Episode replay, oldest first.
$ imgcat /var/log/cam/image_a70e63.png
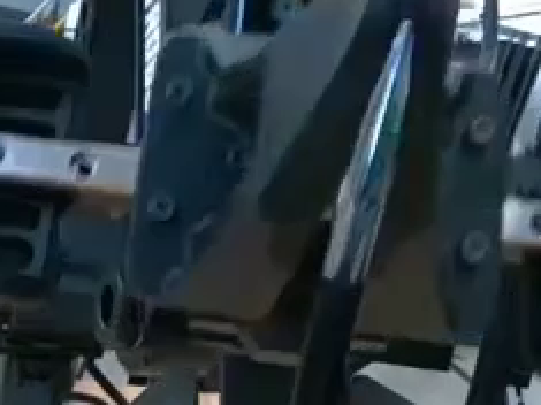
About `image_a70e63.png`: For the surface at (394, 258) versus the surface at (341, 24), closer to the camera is the surface at (341, 24).
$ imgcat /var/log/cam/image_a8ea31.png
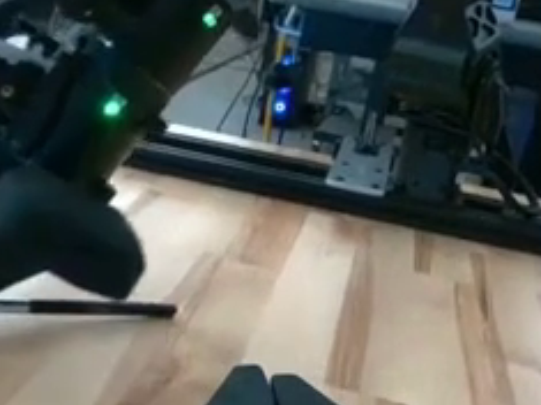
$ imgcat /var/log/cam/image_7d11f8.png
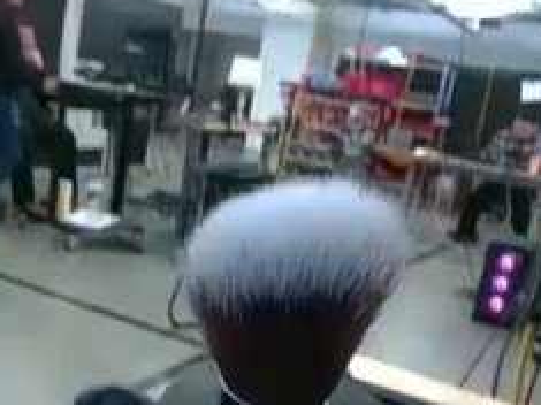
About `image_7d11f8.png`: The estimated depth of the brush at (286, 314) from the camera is 8.4cm.
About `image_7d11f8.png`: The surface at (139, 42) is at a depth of 415.3cm.
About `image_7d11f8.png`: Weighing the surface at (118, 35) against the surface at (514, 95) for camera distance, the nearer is the surface at (118, 35).
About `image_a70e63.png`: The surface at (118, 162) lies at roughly 15.7cm from the camera.
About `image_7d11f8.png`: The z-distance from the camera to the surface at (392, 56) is 520.6cm.
